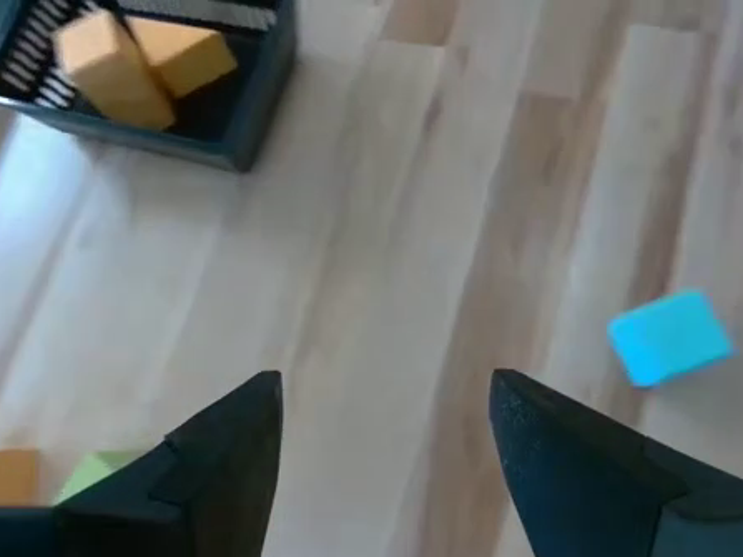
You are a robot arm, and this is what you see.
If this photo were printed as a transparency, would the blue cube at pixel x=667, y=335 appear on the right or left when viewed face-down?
Left
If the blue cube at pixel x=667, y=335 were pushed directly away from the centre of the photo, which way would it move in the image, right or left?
Right
